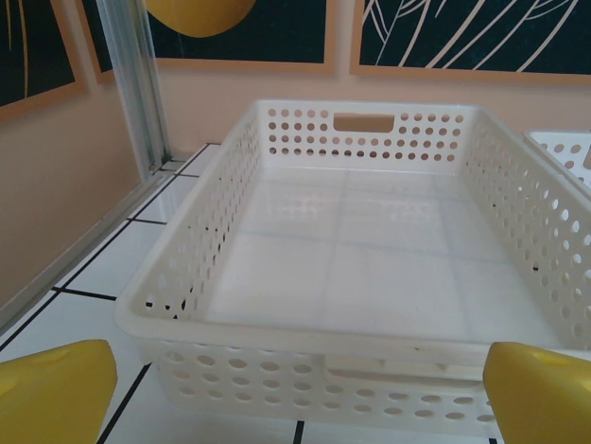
In camera coordinates, pixel x=121, y=51 has a depth of 0.45m.
The estimated distance from pixel x=121, y=51 to pixel x=524, y=186 is 0.45m.
Pixel x=42, y=139 and pixel x=71, y=265 sit about 0.13m from each other.
Depth comparison of pixel x=232, y=24 and pixel x=71, y=265: the farther is pixel x=232, y=24.
